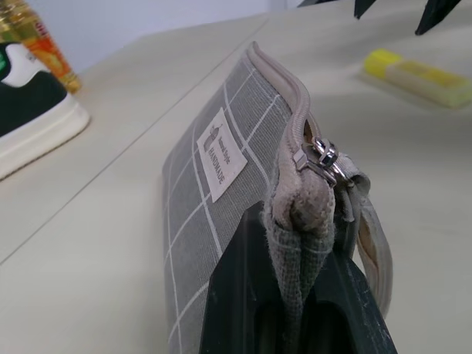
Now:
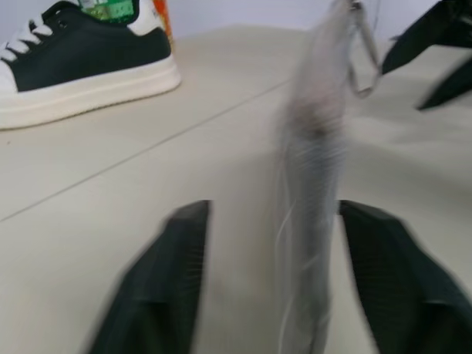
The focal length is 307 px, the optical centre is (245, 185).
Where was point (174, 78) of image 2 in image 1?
[80, 117]
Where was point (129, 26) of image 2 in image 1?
[4, 81]
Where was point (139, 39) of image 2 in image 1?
[22, 90]
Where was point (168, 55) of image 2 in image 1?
[65, 96]
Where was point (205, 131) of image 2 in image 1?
[124, 165]
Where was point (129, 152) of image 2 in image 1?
[47, 216]
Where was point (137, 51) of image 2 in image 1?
[26, 103]
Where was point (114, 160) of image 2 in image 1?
[32, 232]
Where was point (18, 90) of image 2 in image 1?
out of view
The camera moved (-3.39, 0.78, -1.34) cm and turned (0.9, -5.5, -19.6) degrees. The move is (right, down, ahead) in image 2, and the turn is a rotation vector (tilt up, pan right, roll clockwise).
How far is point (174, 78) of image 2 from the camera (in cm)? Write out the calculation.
In image 1: (80, 117)
Lens distortion: small
With the camera's turn undone = (80, 117) rotated by (-0.9, 5.5, 19.6) degrees = (146, 80)
Parallax in x = 146 - 174 = -28 px
Pixels from centre = 146 - 245 = -99 px
Depth = (focal length × move right - pixels from centre × move ahead) / parallax = (307 × (-3.39) - (-99) × (-1.34)) / (-28) = (-1040.73 - 132.66) / (-28) = -1173.39 / (-28) = 41.9 cm
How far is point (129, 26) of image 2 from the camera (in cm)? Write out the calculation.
In image 1: (4, 81)
Lens distortion: small
With the camera's turn undone = (4, 81) rotated by (-0.9, 5.5, 19.6) degrees = (93, 27)
Parallax in x = 93 - 129 = -36 px
Pixels from centre = 93 - 245 = -152 px
Depth = (focal length × move right - pixels from centre × move ahead) / parallax = (307 × (-3.39) - (-152) × (-1.34)) / (-36) = (-1040.73 - 203.68) / (-36) = -1244.41 / (-36) = 34.6 cm
